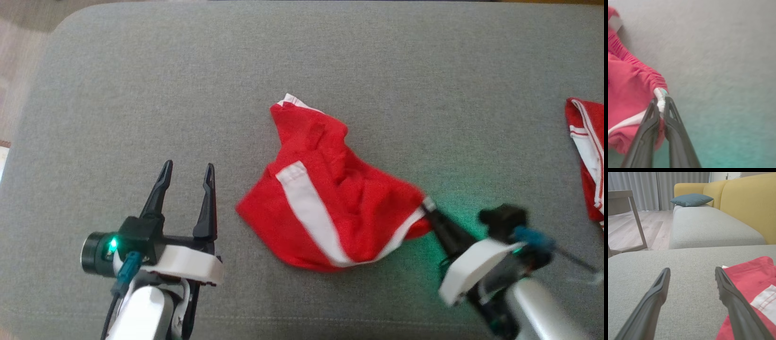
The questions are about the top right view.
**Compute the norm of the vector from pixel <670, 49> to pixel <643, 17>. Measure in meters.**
That's roughly 0.117 m.

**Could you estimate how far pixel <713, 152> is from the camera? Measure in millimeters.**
111 mm from the camera.

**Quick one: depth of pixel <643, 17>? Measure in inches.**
Depth: 9.4 in.

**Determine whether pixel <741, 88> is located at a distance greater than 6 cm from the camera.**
Yes.

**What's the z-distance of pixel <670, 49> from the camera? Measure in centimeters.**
17.7 cm, roughly.

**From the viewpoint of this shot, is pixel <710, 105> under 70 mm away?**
No.

